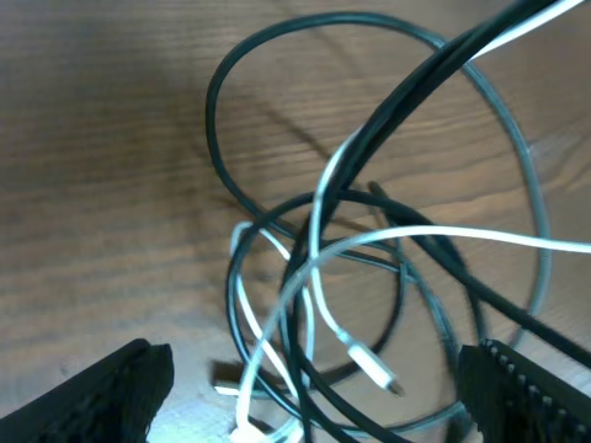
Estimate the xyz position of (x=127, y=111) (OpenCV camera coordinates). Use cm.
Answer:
(-9.1, -6.0, 22.2)

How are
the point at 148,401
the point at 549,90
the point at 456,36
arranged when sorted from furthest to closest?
the point at 549,90, the point at 456,36, the point at 148,401

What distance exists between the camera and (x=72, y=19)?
0.220 m

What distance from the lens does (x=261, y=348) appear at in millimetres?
221

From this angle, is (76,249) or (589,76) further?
(589,76)

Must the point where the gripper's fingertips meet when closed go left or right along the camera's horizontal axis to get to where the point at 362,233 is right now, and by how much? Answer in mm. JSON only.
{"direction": "right", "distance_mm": 40}

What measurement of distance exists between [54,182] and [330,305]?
0.165m

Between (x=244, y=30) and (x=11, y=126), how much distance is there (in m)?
0.141

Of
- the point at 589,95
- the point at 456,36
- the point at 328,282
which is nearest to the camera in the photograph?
the point at 328,282

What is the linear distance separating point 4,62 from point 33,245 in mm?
93

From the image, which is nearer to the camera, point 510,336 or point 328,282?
point 328,282

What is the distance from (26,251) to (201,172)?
3.65 inches

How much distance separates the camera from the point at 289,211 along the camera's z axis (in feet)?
0.813

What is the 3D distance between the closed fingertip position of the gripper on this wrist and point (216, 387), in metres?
0.141

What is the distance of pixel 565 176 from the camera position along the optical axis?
1.159 feet

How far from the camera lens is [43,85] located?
0.688 ft

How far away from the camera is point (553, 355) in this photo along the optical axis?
1.026 feet

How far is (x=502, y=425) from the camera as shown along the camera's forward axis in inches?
3.21

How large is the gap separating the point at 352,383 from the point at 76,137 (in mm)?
209

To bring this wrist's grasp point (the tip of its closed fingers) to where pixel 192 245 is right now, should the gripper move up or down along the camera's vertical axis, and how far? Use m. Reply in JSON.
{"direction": "up", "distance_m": 0.021}

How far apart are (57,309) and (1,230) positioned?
0.045 metres

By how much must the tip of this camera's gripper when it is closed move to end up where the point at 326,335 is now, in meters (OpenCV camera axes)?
(0.015, 0.036, 0.149)

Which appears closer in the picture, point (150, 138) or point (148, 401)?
point (148, 401)

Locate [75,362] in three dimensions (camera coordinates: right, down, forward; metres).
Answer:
(-0.105, 0.067, 0.196)

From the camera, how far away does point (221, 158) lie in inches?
9.34

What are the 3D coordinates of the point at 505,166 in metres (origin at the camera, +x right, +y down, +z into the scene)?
(0.176, -0.046, 0.325)

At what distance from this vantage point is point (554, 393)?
6.6 cm
